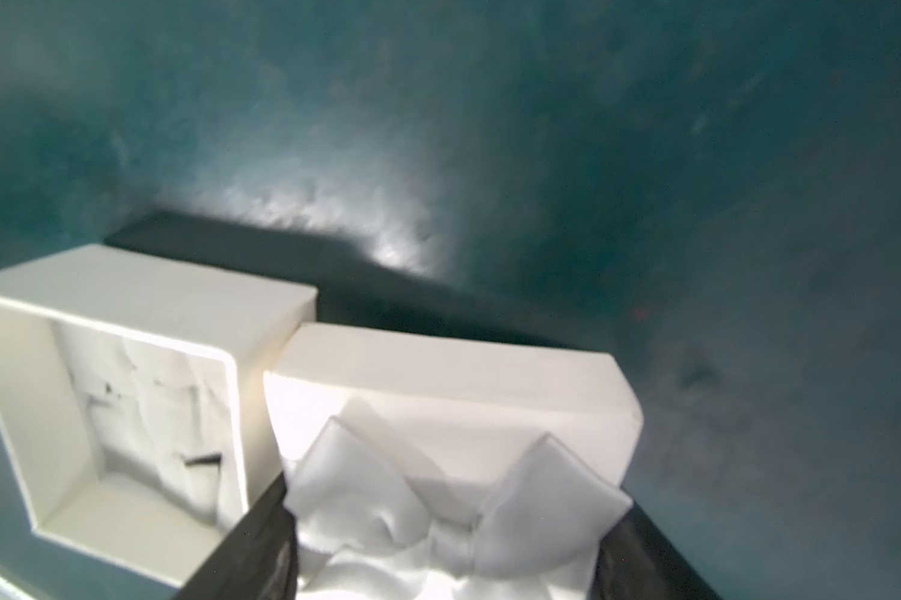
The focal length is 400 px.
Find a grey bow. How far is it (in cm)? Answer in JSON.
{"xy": [541, 498], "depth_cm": 6.9}
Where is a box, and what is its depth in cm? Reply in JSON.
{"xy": [128, 405], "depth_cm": 11.8}
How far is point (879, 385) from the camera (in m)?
0.081
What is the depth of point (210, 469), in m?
0.117
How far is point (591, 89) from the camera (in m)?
0.078
